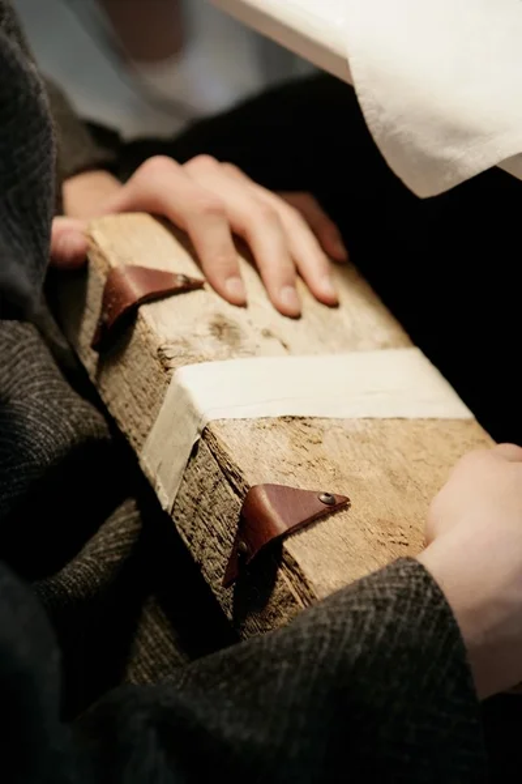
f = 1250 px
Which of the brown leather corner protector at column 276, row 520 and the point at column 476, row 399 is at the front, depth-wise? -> the brown leather corner protector at column 276, row 520
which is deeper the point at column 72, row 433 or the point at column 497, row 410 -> the point at column 497, row 410
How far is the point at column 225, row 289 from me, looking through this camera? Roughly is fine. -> 68 centimetres
